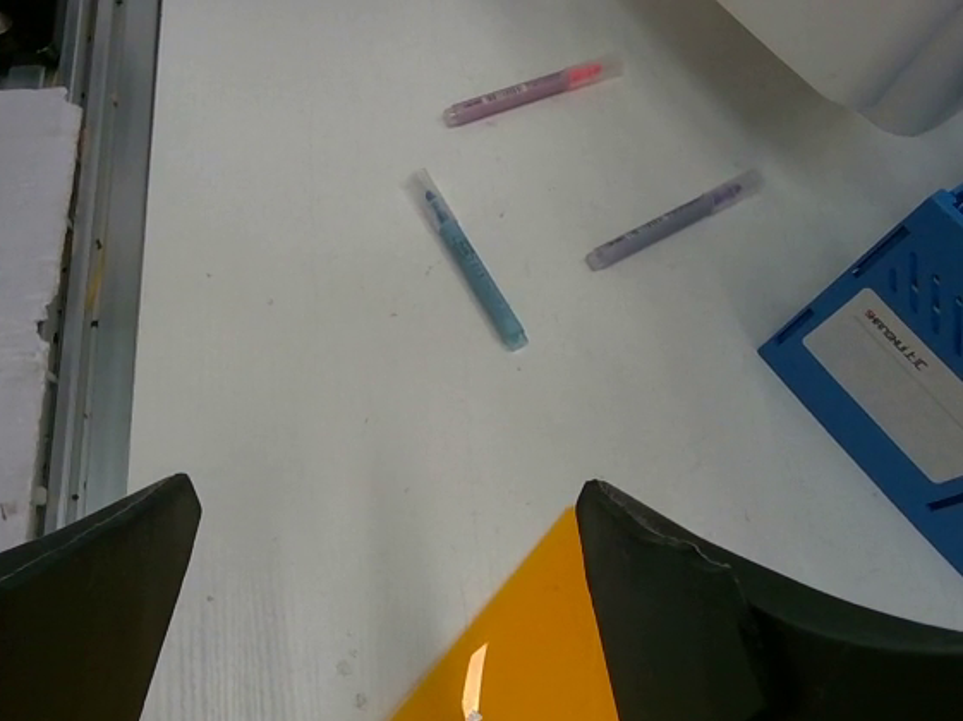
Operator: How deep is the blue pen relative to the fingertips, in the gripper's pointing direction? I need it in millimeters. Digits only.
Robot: 189
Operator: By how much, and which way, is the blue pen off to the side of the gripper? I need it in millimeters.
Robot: right: 48
